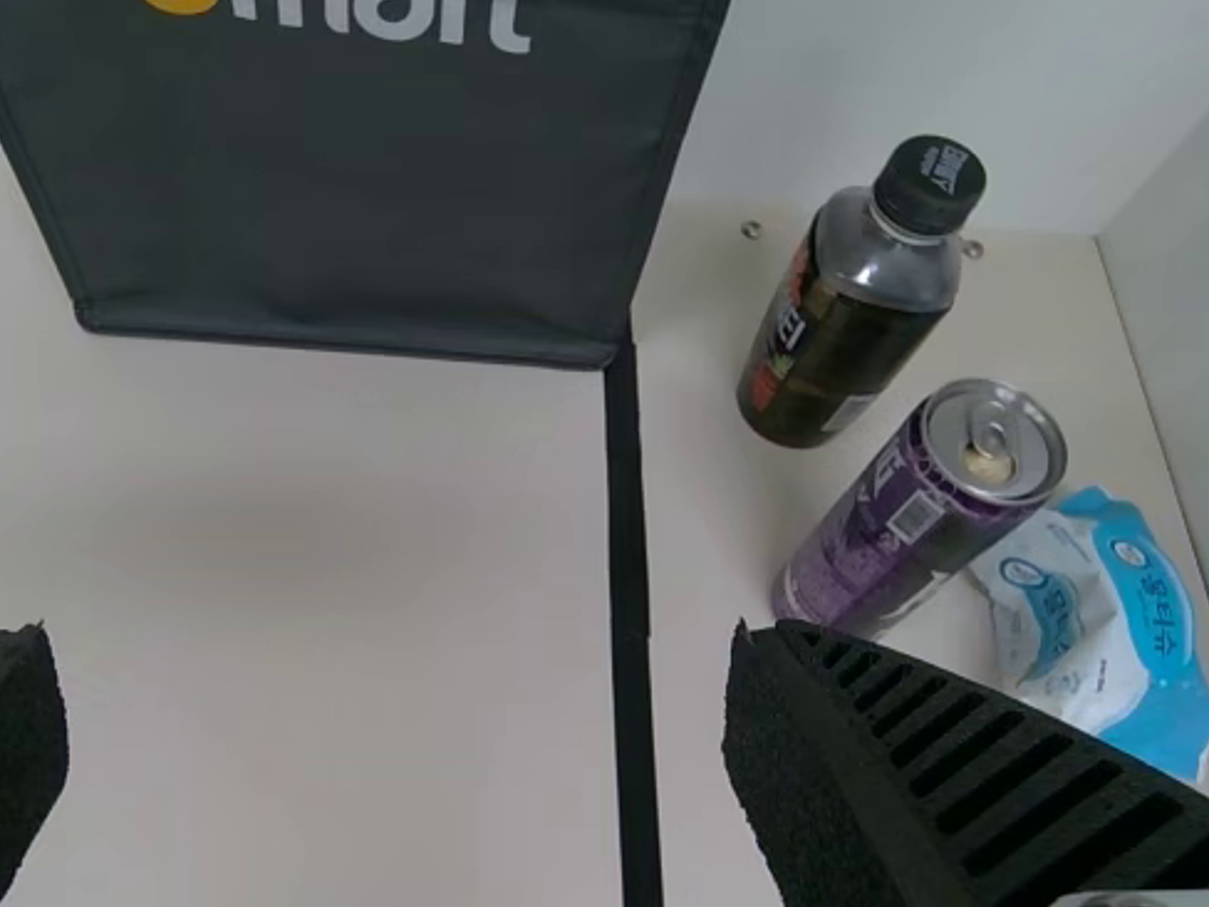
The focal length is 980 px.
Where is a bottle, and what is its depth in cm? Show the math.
Pixel: (868, 286)
Edge pixels: (788, 444), (946, 140)
Span in the image = √((946 − 788)² + (444 − 140)²) = 343 px
Actual span ≈ 16.2 cm
Depth = focal length × actual span / span in the image = 980 × 16.2 / 343 = 46.3 cm
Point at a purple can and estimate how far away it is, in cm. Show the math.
Pixel: (977, 454)
Edge pixels: (866, 469), (962, 566)
Span in the image = √((962 − 866)² + (566 − 469)²) = 136 px
Actual span ≈ 5.2 cm
Depth = focal length × actual span / span in the image = 980 × 5.2 / 136 = 37.5 cm
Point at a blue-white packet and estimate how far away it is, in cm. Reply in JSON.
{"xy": [1093, 620], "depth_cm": 42.9}
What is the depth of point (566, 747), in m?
0.448
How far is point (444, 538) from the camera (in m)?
0.489
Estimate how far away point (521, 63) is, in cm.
38.0
